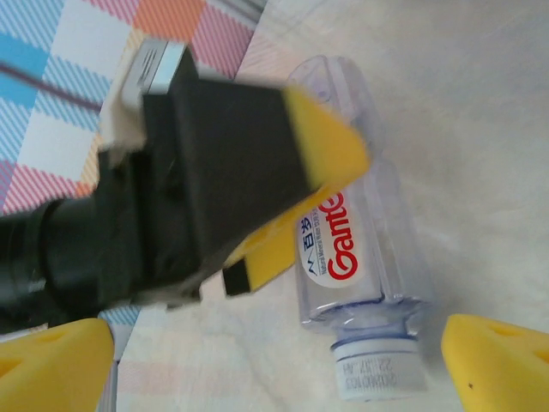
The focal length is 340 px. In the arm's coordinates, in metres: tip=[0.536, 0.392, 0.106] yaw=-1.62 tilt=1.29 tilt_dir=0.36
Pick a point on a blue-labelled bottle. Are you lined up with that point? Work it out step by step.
Blue-labelled bottle: at (364, 287)
Spot straight below the gripper: (380, 354)
Error right in the image: about 0.003 m
Error up in the image: about 0.022 m
Image right, in the arm's axes = (cos(yaw), sin(yaw)) = (cos(-1.62), sin(-1.62)) = (-0.049, -0.999)
Image up, in the arm's axes = (-sin(yaw), cos(yaw)) = (0.999, -0.049)
Move = error right * image right + error up * image up = 0.003 * (-0.049, -0.999) + 0.022 * (0.999, -0.049) = (0.022, -0.004) m
Goal = tip + move = (0.536, 0.392) + (0.022, -0.004) = (0.558, 0.388) m
Length of the move = sqrt(0.022^2 + (-0.004)^2) = 0.022 m
Lined up (within 0.02 m)? 0.022 >= 0.02, so no
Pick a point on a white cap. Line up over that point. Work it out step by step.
White cap: at (376, 369)
Spot straight below the gripper: (380, 354)
Error right in the image: about -0.002 m
Error up in the image: about -0.004 m
Image right, in the arm's axes = (cos(yaw), sin(yaw)) = (cos(-1.62), sin(-1.62)) = (-0.049, -0.999)
Image up, in the arm's axes = (-sin(yaw), cos(yaw)) = (0.999, -0.049)
Move = error right * image right + error up * image up = -0.002 * (-0.049, -0.999) + (-0.004) * (0.999, -0.049) = (-0.004, 0.002) m
Goal = tip + move = (0.536, 0.392) + (-0.004, 0.002) = (0.532, 0.394) m
Length of the move = sqrt((-0.004)^2 + 0.002^2) = 0.004 m
Already lined up (within 0.02 m)? 0.004 < 0.02, so yes
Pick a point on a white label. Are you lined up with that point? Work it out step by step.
White label: at (330, 235)
Spot straight below the gripper: (380, 354)
Error right in the image: about -0.002 m
Error up in the image: about 0.043 m
Image right, in the arm's axes = (cos(yaw), sin(yaw)) = (cos(-1.62), sin(-1.62)) = (-0.049, -0.999)
Image up, in the arm's axes = (-sin(yaw), cos(yaw)) = (0.999, -0.049)
Move = error right * image right + error up * image up = -0.002 * (-0.049, -0.999) + 0.043 * (0.999, -0.049) = (0.043, 0.000) m
Goal = tip + move = (0.536, 0.392) + (0.043, 0.000) = (0.579, 0.392) m
Length of the move = sqrt(0.043^2 + 0.000^2) = 0.043 m
Lined up (within 0.02 m)? 0.043 >= 0.02, so no
